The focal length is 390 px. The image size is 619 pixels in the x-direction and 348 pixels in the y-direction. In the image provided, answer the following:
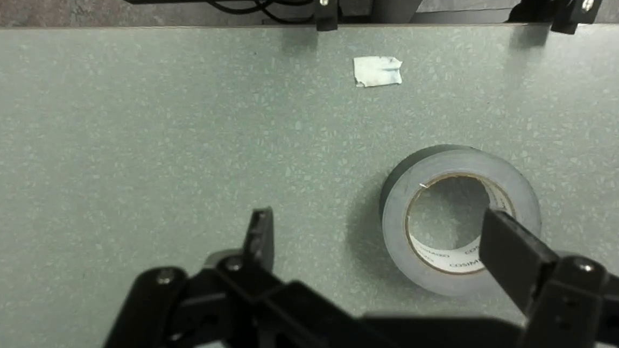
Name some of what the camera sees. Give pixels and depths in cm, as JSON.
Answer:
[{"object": "roll", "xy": [395, 224], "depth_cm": 31.8}]

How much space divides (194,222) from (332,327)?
1.120ft

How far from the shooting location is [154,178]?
400 millimetres

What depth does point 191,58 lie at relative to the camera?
37.7cm

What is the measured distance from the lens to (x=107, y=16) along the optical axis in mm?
1185

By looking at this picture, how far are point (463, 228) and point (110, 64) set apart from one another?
375mm

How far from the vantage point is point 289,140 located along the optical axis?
376mm

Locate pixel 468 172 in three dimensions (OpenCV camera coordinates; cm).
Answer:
(12.0, -0.1, 30.2)

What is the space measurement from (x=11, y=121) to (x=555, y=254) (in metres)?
0.491

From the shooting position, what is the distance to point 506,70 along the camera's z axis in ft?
1.113

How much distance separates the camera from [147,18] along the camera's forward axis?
1170 mm

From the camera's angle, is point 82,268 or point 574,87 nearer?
point 574,87

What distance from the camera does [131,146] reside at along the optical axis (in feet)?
1.308

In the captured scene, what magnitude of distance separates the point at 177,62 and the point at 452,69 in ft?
0.835

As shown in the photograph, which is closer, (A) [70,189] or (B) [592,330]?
(B) [592,330]

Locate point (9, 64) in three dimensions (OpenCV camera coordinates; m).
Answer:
(-0.311, -0.114, 0.402)

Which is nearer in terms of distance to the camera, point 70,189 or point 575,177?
point 575,177

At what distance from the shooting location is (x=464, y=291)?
33.2 centimetres
